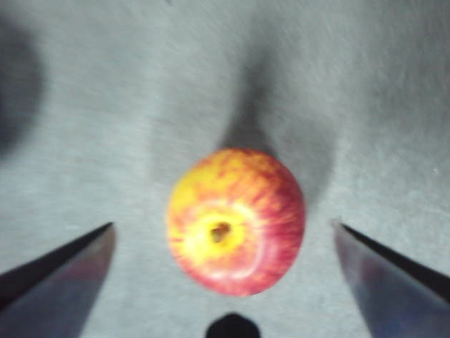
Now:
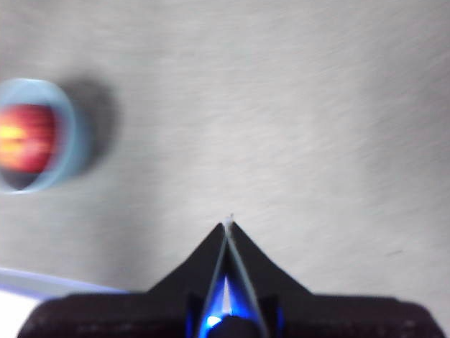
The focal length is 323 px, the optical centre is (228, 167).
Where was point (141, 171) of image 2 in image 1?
[85, 181]
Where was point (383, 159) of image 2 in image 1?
[439, 221]
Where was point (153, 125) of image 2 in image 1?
[103, 114]
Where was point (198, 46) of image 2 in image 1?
out of view
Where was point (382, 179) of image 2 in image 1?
[431, 247]
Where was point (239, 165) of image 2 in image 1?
hidden
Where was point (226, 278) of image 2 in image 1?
on the gripper
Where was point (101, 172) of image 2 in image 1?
[23, 173]
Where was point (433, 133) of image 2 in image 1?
out of view
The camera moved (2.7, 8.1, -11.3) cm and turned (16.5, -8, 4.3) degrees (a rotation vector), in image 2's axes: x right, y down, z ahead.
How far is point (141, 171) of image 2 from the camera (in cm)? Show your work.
Match in image 1: (85, 181)
Lens distortion: small
Corrected for the turn = (85, 181) rotated by (-16.5, 8, -4.3) degrees = (135, 284)
Shift in y = 284 - 171 = 113 px
Pixels from centre = 284 - 167 = 117 px
Depth = (focal length * move down - pixels from centre * move ahead) / shift = (323 * 8.1 - 117 * (-11.3)) / 113 = (2616.3 - (-1322.1)) / 113 = 3938.4 / 113 = 34.9 cm
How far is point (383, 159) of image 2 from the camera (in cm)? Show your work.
Match in image 1: (439, 221)
Lens distortion: small
Corrected for the turn = (439, 221) rotated by (-16.5, 8, -4.3) degrees = (544, 315)
Shift in x = 544 - 383 = 161 px
Pixels from centre = 544 - 228 = 316 px
Depth = (focal length * move right - pixels from centre * move ahead) / shift = (323 * 2.7 - 316 * (-11.3)) / 161 = (872.1 - (-3570.8)) / 161 = 4442.9 / 161 = 27.6 cm
